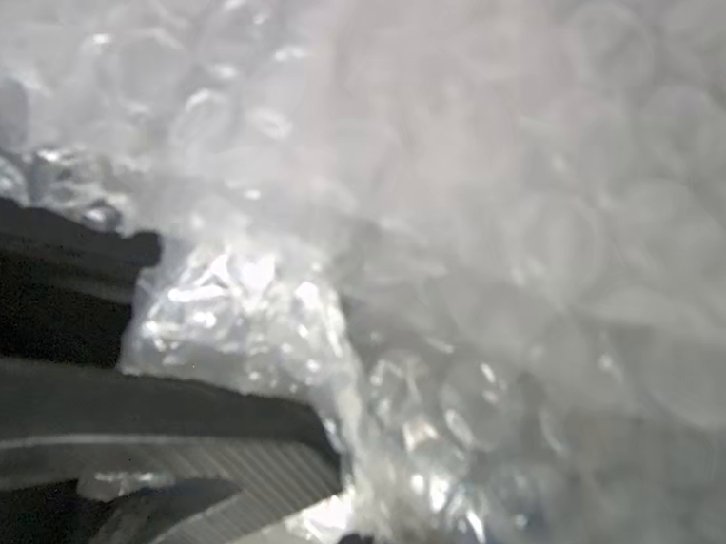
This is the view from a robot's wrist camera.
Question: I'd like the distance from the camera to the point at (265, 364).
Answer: The distance between the lens and the point at (265, 364) is 9.1 centimetres.

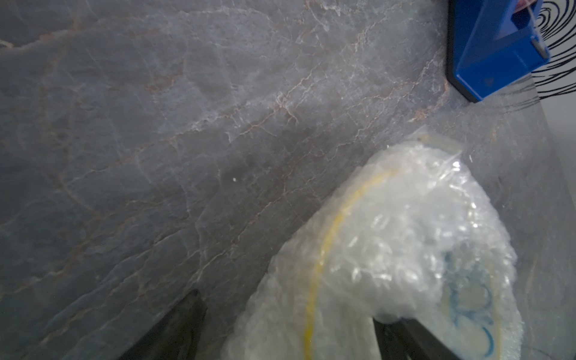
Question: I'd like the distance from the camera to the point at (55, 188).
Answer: The distance between the lens and the point at (55, 188) is 8.0 centimetres.

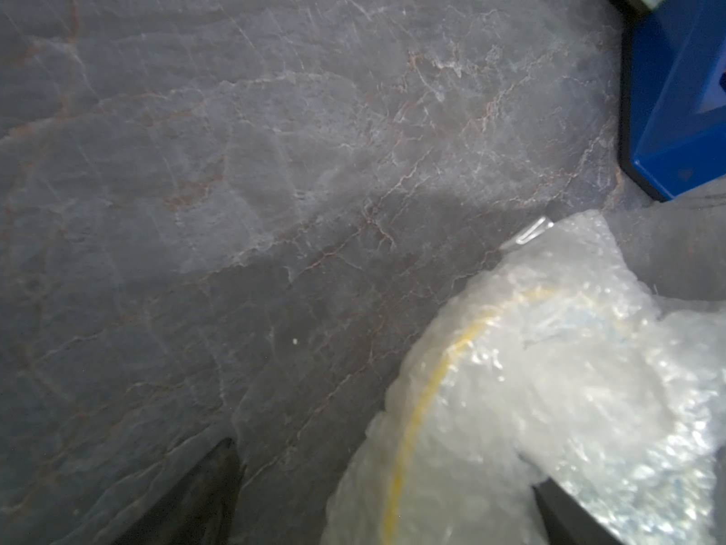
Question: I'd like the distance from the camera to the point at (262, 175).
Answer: The distance between the lens and the point at (262, 175) is 11.3 centimetres.

